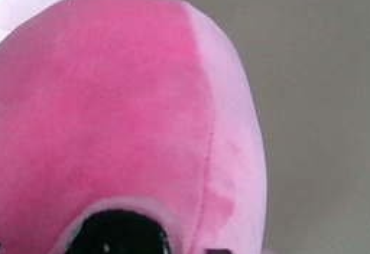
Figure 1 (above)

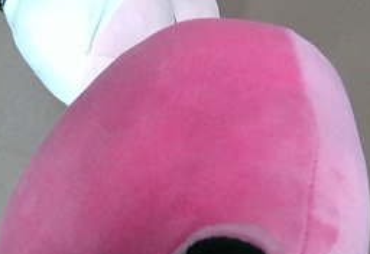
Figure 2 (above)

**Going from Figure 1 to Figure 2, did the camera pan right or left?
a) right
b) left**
b

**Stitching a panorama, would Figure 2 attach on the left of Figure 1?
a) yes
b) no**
a

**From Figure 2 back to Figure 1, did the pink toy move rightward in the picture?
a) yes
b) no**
b

